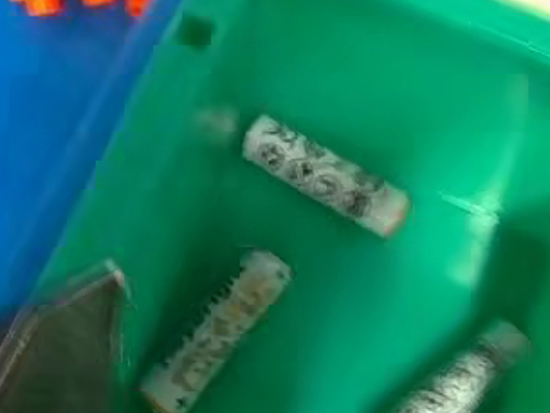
<question>How far back from the lens is the point at (174, 69)?
(A) 6.4 centimeters
(B) 19.7 centimeters
(C) 13.5 centimeters
(D) 9.3 centimeters</question>
<answer>C</answer>
<question>the point at (69, 159) further from lens than the point at (271, 329)
(A) Yes
(B) No</question>
<answer>B</answer>
<question>Guess how far the point at (38, 363) is from the lens.
(A) 4.0 centimeters
(B) 2.1 centimeters
(C) 7.6 centimeters
(D) 1.1 centimeters</question>
<answer>C</answer>
<question>Need depth of the point at (505, 240) from the camera.
(A) 45.0 centimeters
(B) 9.8 centimeters
(C) 20.9 centimeters</question>
<answer>C</answer>
<question>Quick one: depth of the point at (258, 139)?
(A) 36.6 centimeters
(B) 66.0 centimeters
(C) 11.2 centimeters
(D) 20.3 centimeters</question>
<answer>D</answer>
<question>Measure the straight-line distance from the point at (258, 139) to the point at (69, 159).
(A) 15.3 centimeters
(B) 3.5 centimeters
(C) 7.3 centimeters</question>
<answer>C</answer>
